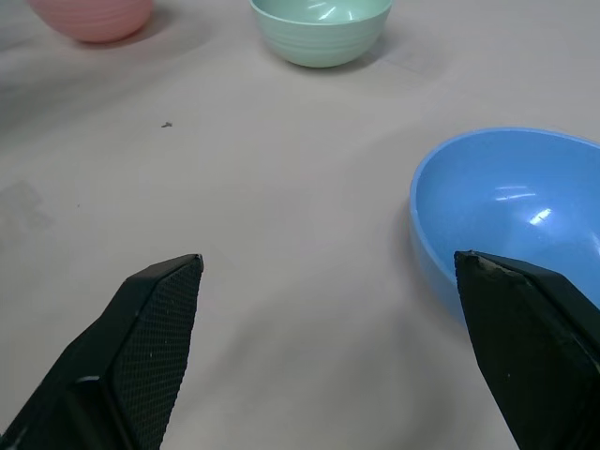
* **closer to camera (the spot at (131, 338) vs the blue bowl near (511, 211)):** the spot at (131, 338)
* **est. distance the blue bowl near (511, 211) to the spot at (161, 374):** 214 mm
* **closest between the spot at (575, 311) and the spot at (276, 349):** the spot at (575, 311)
